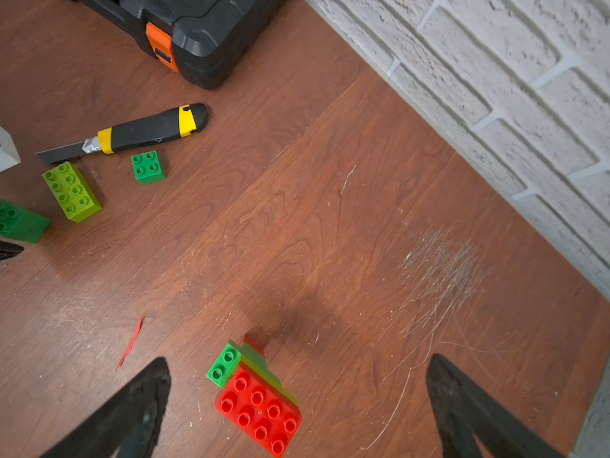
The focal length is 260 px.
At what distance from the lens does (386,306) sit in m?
0.378

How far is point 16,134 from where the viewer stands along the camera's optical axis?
31.5 centimetres

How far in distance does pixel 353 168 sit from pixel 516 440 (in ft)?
1.220

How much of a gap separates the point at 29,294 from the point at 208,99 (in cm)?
31.8

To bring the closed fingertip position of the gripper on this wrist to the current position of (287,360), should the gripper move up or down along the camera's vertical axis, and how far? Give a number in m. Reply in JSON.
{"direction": "down", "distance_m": 0.111}

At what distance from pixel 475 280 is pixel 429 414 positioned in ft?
0.650

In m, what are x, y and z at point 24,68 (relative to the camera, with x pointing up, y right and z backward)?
(0.199, -0.374, -0.329)

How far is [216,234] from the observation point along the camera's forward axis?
1.135 feet

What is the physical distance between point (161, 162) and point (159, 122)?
1.93 inches

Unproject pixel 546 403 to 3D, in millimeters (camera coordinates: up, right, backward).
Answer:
(-249, 371, -406)

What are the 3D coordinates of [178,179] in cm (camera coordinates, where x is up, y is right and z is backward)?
(6.4, -17.4, -34.7)

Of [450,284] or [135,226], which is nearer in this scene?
[135,226]

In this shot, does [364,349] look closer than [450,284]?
Yes

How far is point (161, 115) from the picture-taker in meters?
0.343

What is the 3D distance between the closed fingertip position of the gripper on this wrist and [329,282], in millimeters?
273

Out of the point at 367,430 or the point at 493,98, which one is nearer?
the point at 367,430

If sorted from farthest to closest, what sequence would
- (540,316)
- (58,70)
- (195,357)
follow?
(540,316) > (58,70) > (195,357)

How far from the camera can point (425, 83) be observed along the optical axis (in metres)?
0.416

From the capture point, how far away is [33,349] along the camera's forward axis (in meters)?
0.285

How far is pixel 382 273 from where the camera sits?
0.386 metres

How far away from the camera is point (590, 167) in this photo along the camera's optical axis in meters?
0.361

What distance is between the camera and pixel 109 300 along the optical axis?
0.308 metres

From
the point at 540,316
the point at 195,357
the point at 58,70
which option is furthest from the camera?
the point at 540,316

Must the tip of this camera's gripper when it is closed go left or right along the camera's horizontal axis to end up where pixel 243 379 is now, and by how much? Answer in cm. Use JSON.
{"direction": "left", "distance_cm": 4.7}

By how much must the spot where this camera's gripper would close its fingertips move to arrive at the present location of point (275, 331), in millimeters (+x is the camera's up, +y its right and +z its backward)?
(-77, -38, -244)

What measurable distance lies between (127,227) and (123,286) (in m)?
0.069

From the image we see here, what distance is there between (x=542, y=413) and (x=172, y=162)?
0.646 m
